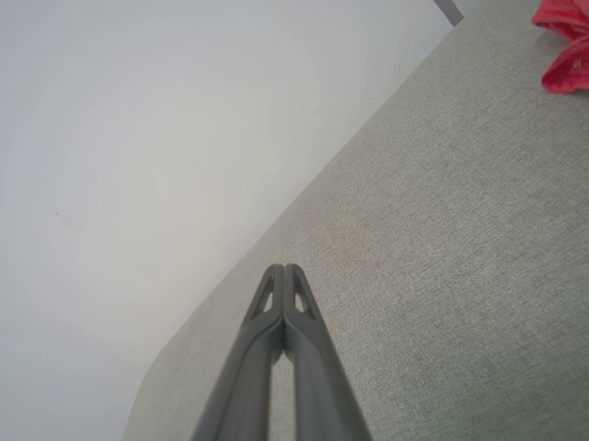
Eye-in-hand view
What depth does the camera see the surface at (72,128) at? 48 cm or so.
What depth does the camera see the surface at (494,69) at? The depth is 25 cm.
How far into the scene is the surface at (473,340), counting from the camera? Approximately 16 cm.
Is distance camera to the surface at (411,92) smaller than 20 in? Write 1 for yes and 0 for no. 1
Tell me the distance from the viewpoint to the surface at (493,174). The surface at (493,174) sits about 19 cm away.
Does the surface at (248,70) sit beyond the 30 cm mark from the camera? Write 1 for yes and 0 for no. 1
